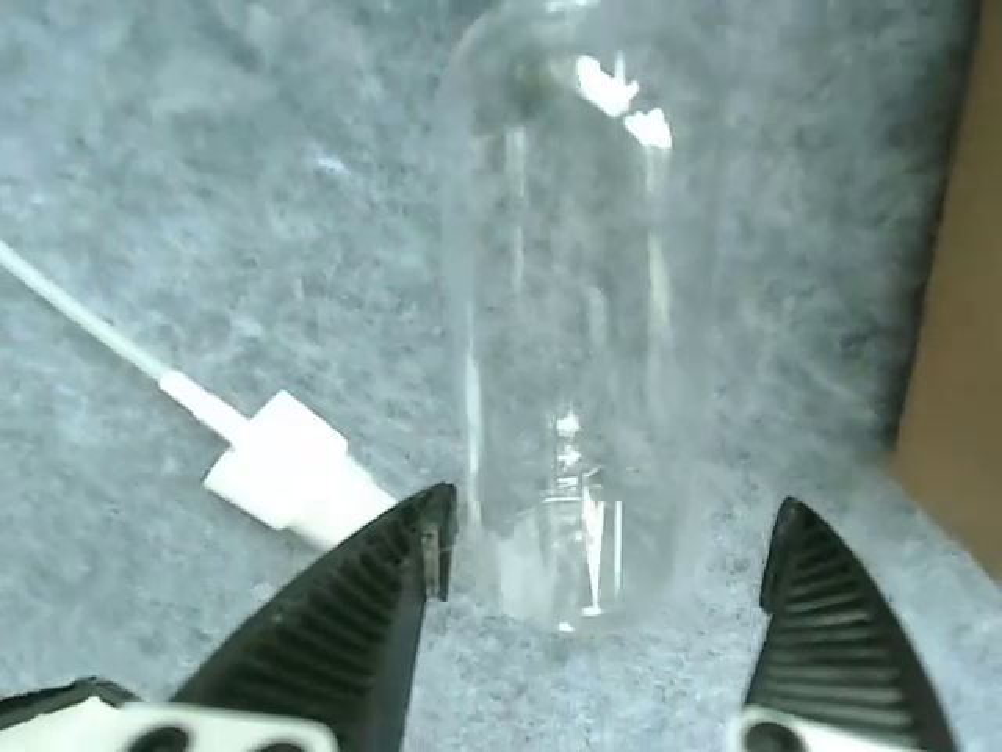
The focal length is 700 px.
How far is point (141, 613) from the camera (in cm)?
16.0
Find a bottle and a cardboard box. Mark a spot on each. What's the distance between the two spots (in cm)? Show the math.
Bottle: at (580, 242), depth: about 13.0 cm
Cardboard box: at (947, 461), depth: about 12.3 cm
Difference in the image plane: about 7.5 cm
Depth difference = 13.0 - 12.3 = 0.7 cm
Straight-line distance = sqrt(difference in the image plane^2 + depth difference^2) = sqrt(7.5^2 + 0.7^2) = 7.5 cm
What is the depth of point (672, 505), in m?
0.152
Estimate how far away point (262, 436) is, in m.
0.127
